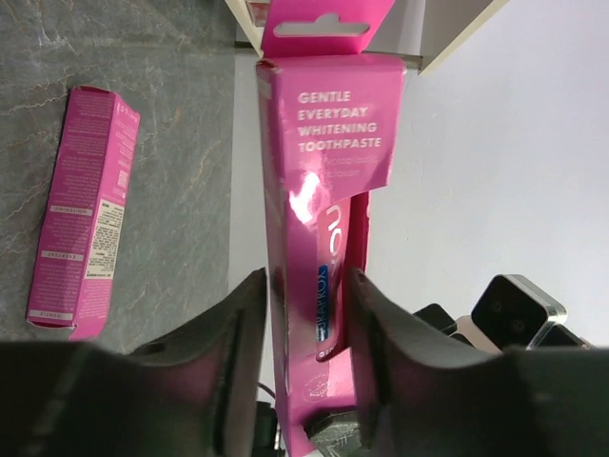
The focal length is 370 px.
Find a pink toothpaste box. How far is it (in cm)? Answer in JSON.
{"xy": [70, 292], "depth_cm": 23.5}
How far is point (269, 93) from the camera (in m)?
0.095
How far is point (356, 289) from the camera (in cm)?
11.7
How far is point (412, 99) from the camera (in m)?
0.716
